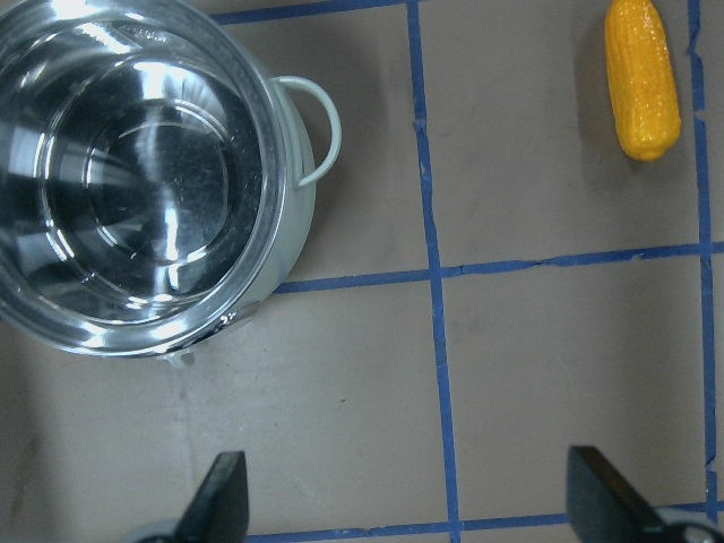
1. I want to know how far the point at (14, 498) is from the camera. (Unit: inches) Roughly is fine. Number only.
20
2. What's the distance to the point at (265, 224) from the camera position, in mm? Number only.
346
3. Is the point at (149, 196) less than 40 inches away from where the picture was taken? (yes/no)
Yes
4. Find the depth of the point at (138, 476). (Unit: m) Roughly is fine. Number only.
0.50
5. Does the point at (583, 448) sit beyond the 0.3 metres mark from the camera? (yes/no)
No
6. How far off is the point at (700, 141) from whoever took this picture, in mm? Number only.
447
